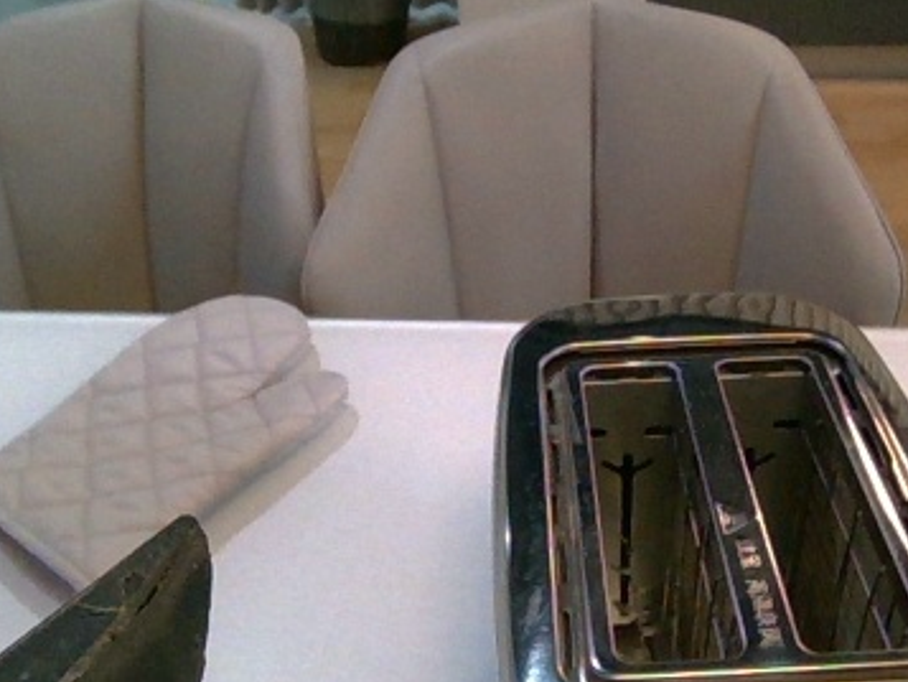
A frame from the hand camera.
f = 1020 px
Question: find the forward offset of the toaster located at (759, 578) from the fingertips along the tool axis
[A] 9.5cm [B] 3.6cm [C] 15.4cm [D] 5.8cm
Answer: C

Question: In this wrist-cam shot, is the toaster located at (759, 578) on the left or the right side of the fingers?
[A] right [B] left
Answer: A

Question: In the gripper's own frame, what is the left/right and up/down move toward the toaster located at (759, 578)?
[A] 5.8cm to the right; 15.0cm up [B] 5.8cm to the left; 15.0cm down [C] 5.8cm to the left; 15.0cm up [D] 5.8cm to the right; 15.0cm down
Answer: D

